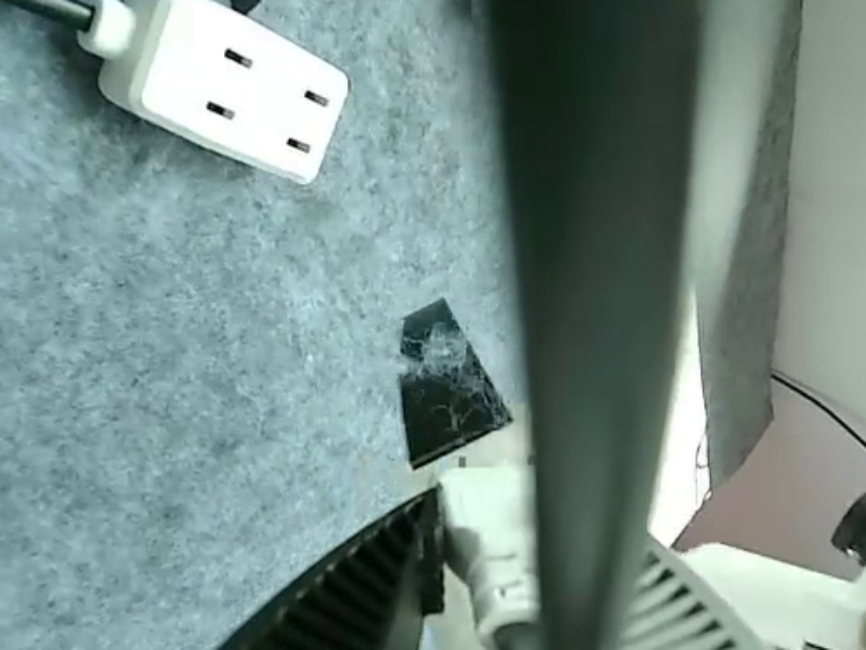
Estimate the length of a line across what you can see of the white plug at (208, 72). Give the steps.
Real size ≈ 5.7 cm
Edges: (93, 19), (332, 131)
Apparent size = √((332 - 93)² + (131 - 19)²) = 264 px
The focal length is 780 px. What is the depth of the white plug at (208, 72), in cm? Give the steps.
Depth = focal length · real size / apparent size = 780 · 5.7 / 264 = 16.8 cm
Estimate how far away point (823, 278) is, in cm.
52.6
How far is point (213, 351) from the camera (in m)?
0.226
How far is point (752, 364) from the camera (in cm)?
59.7
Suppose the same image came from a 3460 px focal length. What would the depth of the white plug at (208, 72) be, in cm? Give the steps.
Depth = focal length · real size / apparent size = 3460 · 5.7 / 264 = 74.7 cm
